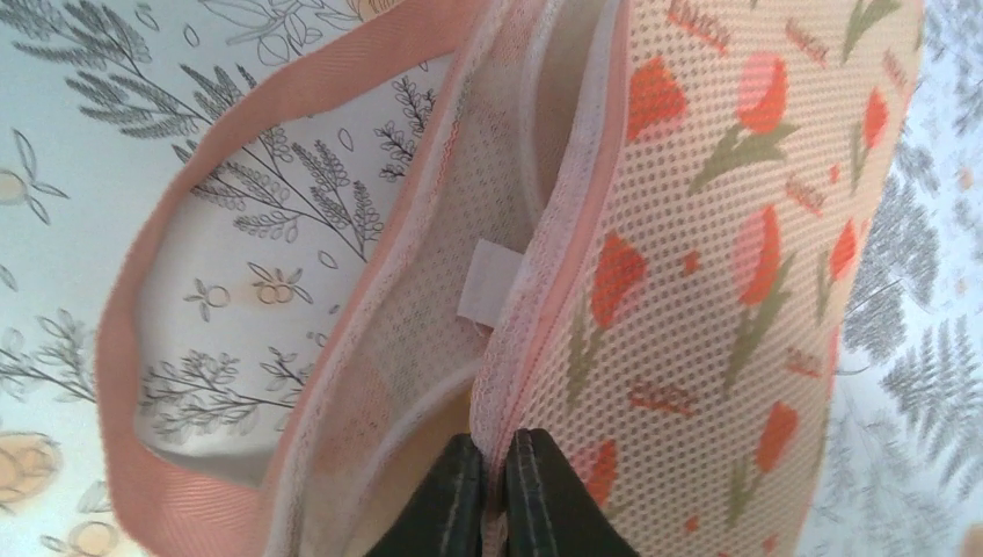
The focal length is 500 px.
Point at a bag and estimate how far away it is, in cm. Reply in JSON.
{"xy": [660, 136], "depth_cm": 12.2}
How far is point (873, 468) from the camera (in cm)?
25.2
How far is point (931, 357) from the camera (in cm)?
27.9
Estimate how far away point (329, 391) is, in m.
0.138
